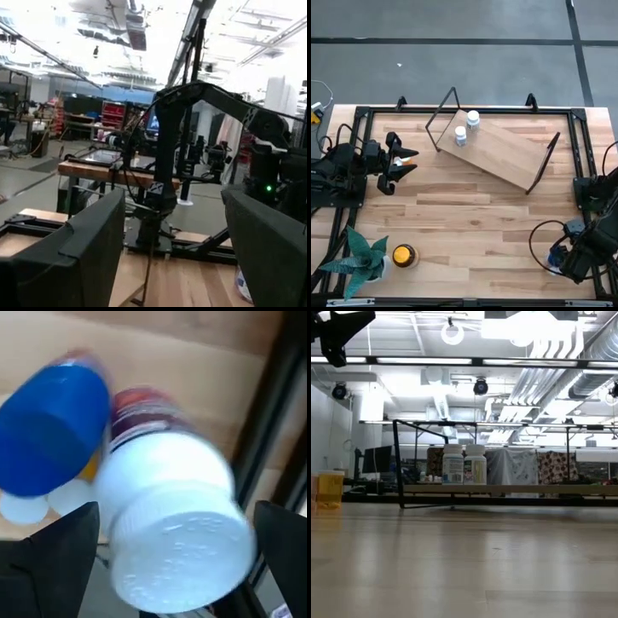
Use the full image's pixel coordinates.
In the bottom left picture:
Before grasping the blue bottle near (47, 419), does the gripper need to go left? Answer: yes
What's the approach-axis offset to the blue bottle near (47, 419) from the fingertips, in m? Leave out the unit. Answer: 0.011
